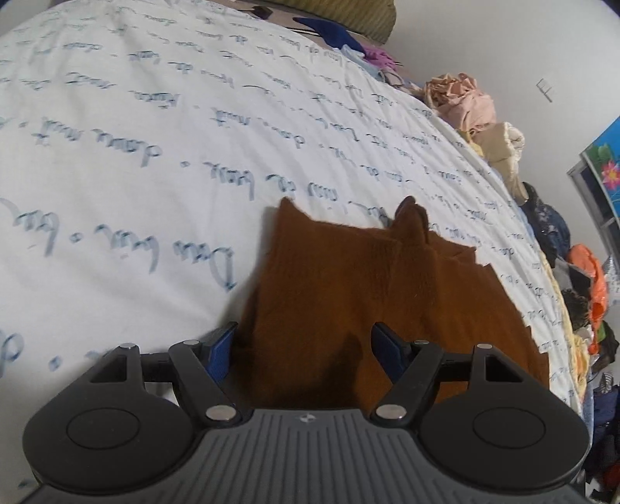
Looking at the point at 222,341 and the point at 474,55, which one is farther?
the point at 474,55

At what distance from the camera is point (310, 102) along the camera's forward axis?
32.3 cm

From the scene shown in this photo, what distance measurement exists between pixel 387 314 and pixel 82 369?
0.578 feet

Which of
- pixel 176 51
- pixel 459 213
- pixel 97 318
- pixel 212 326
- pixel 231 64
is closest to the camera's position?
pixel 97 318

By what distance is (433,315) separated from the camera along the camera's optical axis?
205 mm

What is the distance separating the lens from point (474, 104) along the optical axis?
34.22 inches

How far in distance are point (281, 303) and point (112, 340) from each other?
0.294 ft

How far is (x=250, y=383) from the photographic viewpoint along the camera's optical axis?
126 mm

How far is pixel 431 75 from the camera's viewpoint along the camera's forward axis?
1.708 meters

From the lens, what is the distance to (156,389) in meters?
0.103

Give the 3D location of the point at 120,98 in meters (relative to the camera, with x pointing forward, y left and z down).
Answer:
(0.161, 0.140, -0.121)

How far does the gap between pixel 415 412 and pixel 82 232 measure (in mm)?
160

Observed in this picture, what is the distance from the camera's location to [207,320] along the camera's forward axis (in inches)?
5.47

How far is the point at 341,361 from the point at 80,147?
0.656ft

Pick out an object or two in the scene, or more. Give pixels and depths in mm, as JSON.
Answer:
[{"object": "brown knitted garment", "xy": [349, 295], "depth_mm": 173}]

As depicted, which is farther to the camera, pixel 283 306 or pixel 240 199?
pixel 240 199

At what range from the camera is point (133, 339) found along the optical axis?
0.113m

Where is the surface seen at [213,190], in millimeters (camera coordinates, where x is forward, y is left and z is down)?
(179, 60, -44)
